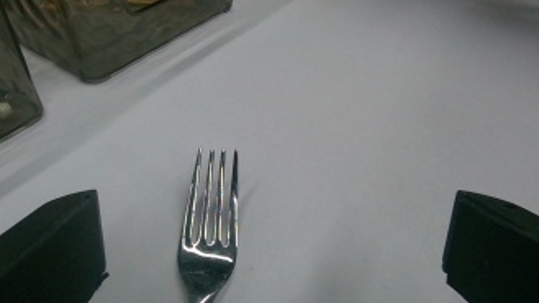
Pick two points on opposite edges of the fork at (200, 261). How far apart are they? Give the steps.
Physical size ≈ 2.4 cm
Opposite edges: (177, 261), (234, 262)
Size in pixels = √((234 - 177)² + (262 - 261)²) = 57 px
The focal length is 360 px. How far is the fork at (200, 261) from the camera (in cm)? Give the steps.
Distance from the camera = focal length × physical size / size in pixels = 360 × 2.4 / 57 = 15.2 cm
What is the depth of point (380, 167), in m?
0.19
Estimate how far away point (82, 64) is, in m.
0.21
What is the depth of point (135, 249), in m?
0.15
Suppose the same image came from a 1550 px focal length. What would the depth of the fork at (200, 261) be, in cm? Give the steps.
Distance from the camera = focal length × physical size / size in pixels = 1550 × 2.4 / 57 = 65.3 cm
